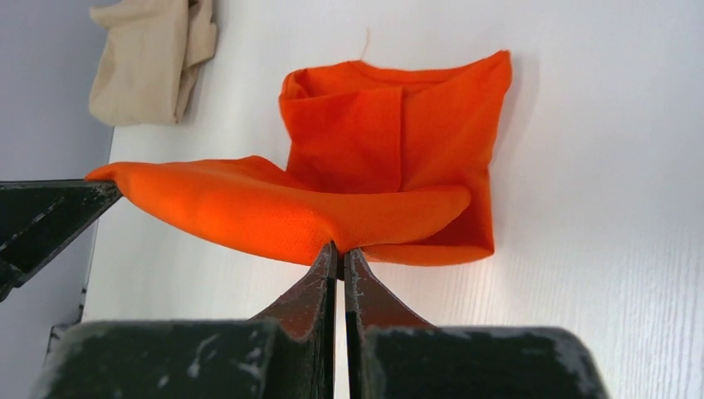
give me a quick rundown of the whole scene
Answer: A bright orange cloth lies partly folded on a white surface, with its near edge lifted up. Dark gripper fingers come in from the bottom, and another dark tool at the left is at a corner of the cloth. A folded beige cloth sits near the top left, by the edge of the surface.
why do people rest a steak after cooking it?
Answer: Resting lets the juices settle back through the meat so less runs out when you cut it.
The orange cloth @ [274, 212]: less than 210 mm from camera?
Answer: Yes.
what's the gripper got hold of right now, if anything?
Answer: The gripper is pinching the edge of a piece of bright orange fabric.
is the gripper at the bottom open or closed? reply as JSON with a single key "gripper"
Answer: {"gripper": "closed"}
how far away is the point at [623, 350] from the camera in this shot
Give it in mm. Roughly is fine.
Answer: 251
